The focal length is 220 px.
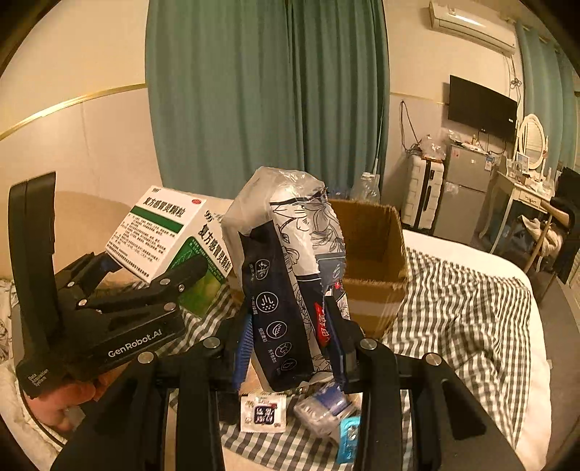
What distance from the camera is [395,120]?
1647mm

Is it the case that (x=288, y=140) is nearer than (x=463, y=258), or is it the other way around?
(x=463, y=258)

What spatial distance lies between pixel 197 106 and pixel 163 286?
124.4cm

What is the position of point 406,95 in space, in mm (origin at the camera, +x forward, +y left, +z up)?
(1469, -1034, 1314)

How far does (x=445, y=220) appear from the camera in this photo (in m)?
1.492

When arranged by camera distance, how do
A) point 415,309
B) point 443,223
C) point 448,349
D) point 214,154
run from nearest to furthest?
1. point 448,349
2. point 415,309
3. point 214,154
4. point 443,223

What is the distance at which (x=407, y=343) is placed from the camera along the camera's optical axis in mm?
322

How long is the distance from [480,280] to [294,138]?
6.940 ft

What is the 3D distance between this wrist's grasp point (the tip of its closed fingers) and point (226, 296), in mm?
338

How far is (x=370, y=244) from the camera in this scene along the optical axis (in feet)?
1.608

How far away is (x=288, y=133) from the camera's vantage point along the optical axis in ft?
6.501

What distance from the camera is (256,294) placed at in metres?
0.105

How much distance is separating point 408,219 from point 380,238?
144.1 centimetres

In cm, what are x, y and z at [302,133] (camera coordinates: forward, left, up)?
(208.9, -12.4, 112.1)

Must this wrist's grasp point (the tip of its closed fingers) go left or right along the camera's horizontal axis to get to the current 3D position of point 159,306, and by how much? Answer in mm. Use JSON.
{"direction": "left", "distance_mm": 64}

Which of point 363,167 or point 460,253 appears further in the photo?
point 363,167

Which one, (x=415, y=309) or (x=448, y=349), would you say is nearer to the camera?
(x=448, y=349)

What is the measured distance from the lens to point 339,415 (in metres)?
0.220

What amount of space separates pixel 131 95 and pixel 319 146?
1889mm

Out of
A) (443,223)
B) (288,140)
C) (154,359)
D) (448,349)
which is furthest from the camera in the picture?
(288,140)

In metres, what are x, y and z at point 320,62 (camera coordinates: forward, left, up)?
(1.632, -0.293, 1.746)

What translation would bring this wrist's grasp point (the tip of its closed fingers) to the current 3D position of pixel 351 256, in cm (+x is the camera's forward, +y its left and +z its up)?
(39.4, -14.5, 0.4)

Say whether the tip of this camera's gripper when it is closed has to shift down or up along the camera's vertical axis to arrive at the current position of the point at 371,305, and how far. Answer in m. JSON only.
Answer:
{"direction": "down", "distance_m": 0.055}

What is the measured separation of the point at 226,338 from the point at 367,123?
2220 millimetres

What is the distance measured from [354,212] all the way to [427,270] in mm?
215

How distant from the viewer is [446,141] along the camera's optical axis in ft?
4.815

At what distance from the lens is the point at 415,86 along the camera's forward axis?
1.376m
